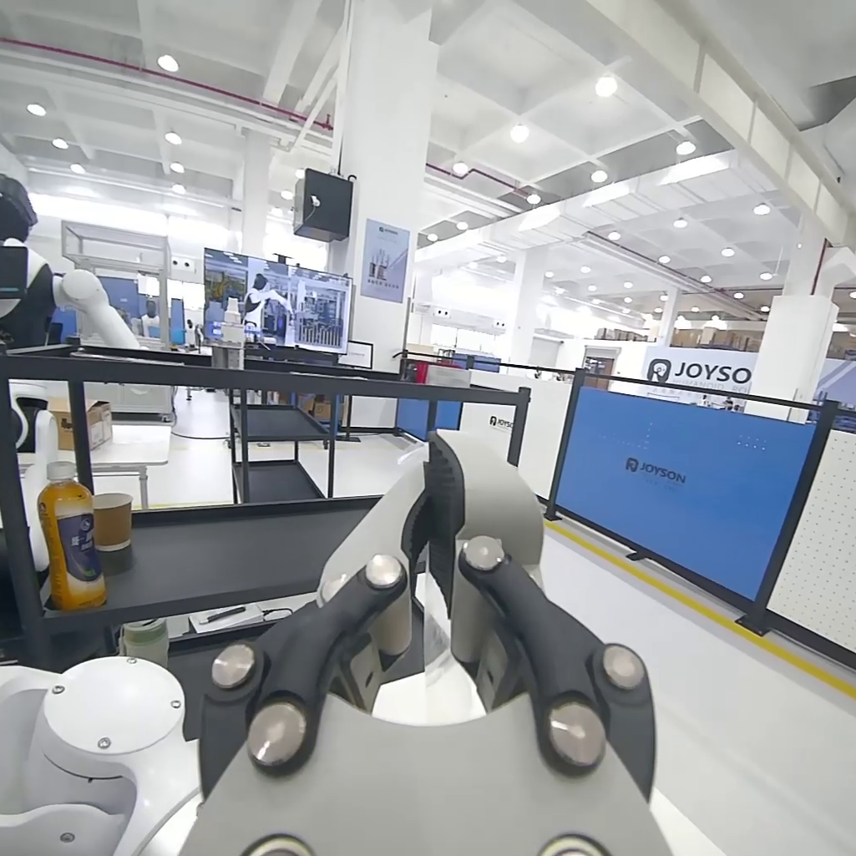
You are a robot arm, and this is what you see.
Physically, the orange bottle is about 0.20 m in length.
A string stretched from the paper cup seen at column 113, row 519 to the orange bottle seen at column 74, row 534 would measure 0.17 m.
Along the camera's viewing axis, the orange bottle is 0.51 m out.
